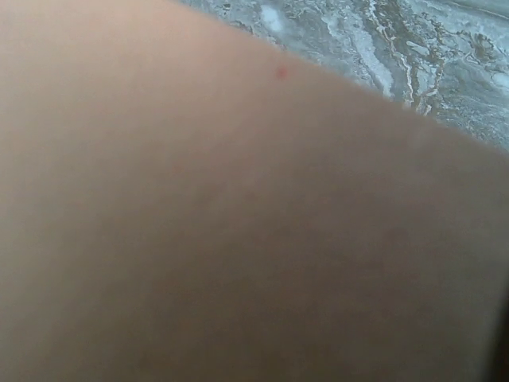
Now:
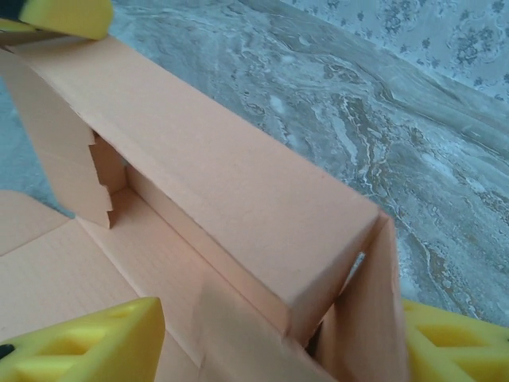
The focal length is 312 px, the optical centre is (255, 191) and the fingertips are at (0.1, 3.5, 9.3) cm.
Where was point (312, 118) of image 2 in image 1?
[324, 35]
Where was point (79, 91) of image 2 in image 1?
out of view
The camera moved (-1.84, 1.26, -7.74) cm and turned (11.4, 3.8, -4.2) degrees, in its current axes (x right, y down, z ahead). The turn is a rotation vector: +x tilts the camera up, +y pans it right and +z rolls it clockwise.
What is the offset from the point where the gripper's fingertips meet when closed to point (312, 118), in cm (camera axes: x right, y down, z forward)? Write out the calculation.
Same point in image 1: (324, 35)
Lens distortion: small
Corrected for the turn = (324, 35) rotated by (-11.4, -3.8, 4.2) degrees = (307, 112)
Disparity in y = 112 − 118 = -6 px, too small to triangulate
Depth ≈ 29.6 cm
Right of the camera = (x − centre x) × depth / focal length = (312 − 255) × 29.6 / 312 = 5.4 cm
Down from the camera = (y − centre y) × depth / focal length = (118 − 191) × 29.6 / 312 = -6.9 cm
From the fingertips = (right, down, depth) − fingertips = (5.4, -6.9, 29.6) − (0.1, 3.5, 9.3) = (5.3, -10.4, 20.3) cm
Would closing now pinch that exact spot? no
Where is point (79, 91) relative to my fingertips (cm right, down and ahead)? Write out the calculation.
Same point in image 1: out of view, so can't triangulate
Depth ≈ 10.3 cm
Right of the camera = (x − centre x) × depth / focal length = (79 − 255) × 10.3 / 312 = -5.8 cm
Down from the camera = (y − centre y) × depth / focal length = (91 − 191) × 10.3 / 312 = -3.3 cm
From the fingertips = (right, down, depth) − fingertips = (-5.8, -3.3, 10.3) − (0.1, 3.5, 9.3) = (-5.9, -6.8, 1.0) cm
Would closing now pinch that exact spot? no
